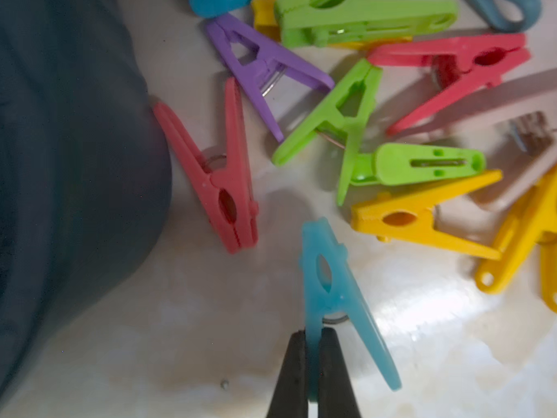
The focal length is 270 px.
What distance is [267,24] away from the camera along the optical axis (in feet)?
0.29

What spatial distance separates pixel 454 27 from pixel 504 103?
1.31 inches

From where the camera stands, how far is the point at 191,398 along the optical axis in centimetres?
11.4

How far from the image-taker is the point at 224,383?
4.43 inches

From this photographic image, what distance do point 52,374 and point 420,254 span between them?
14.7cm

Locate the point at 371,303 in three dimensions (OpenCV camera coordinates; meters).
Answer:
(0.037, 0.035, 0.106)

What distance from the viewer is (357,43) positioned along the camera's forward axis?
92 millimetres

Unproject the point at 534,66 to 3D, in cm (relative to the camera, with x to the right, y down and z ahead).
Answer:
(10.0, -5.2, 9.5)

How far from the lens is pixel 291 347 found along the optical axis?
0.09m

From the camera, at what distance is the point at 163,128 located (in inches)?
3.66

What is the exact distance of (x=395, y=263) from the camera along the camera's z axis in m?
0.10

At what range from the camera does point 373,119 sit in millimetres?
100

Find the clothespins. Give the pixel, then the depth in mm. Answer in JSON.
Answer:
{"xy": [340, 115], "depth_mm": 91}

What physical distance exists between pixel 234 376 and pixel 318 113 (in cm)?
9.8

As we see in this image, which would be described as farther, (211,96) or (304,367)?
(211,96)

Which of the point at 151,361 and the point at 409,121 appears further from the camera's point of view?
the point at 151,361

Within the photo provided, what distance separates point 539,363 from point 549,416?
2.2cm
